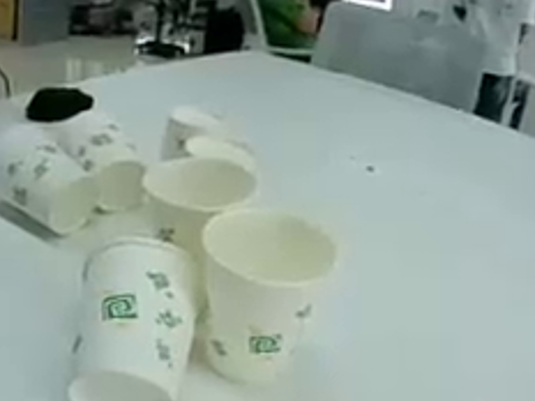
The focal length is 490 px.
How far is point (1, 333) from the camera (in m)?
0.278
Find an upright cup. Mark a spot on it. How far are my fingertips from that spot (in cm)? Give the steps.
Where the fingertips would meet: at (243, 384), depth ≈ 12.8 cm
Upright cup: at (264, 284), depth ≈ 22.8 cm
Ahead = object depth − fingertip depth = 22.8 − 12.8 = 10.0 cm
Right of the fingertips ≈ 1.8 cm
Down from the fingertips ≈ -0.8 cm
Distance = √(ahead² + right² + down²) = √(10.0² + 1.8² + (-0.8)²) = 10.2 cm
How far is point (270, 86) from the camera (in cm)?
94.6
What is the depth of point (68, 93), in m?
0.652
